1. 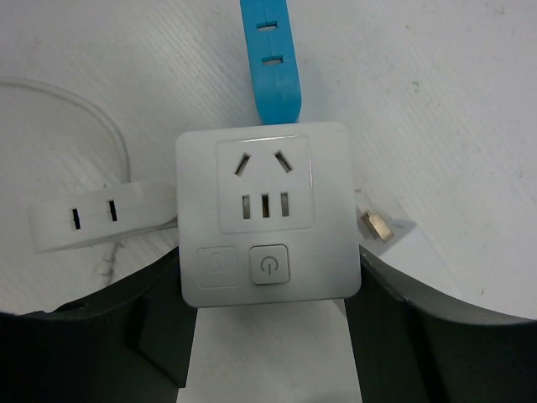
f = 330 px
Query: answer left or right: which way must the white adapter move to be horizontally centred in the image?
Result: Right.
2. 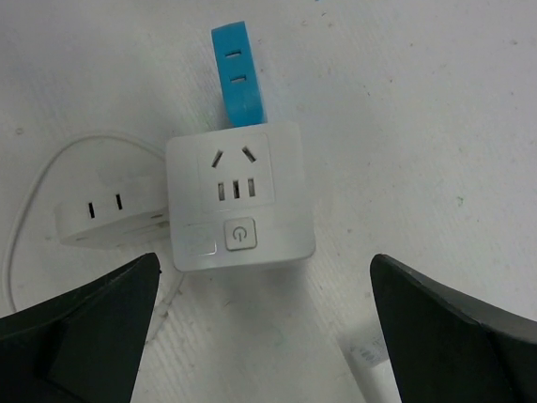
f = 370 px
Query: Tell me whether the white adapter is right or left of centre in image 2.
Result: Left.
